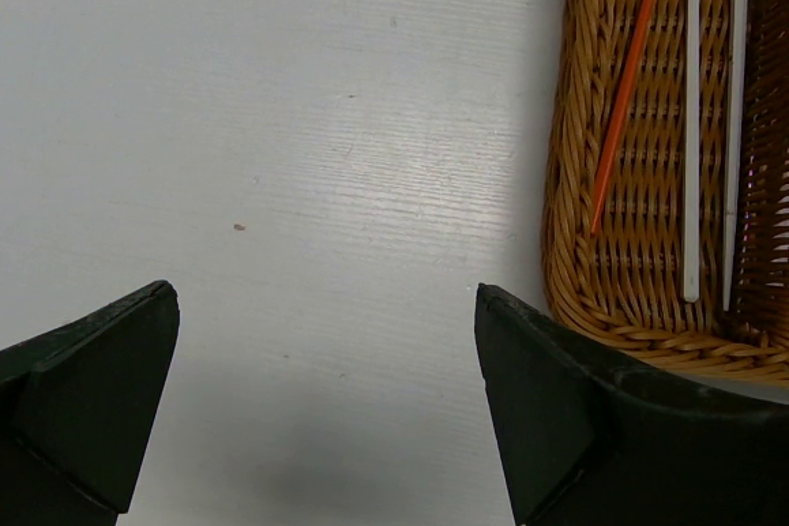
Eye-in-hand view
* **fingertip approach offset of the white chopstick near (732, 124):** 0.141 m
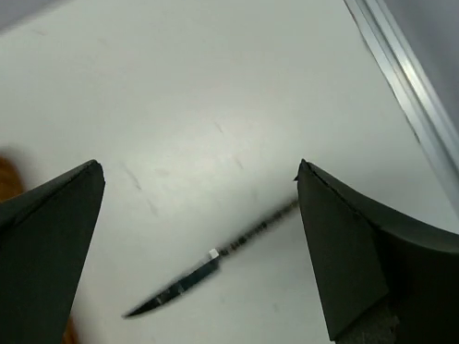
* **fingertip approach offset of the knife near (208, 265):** 0.042 m
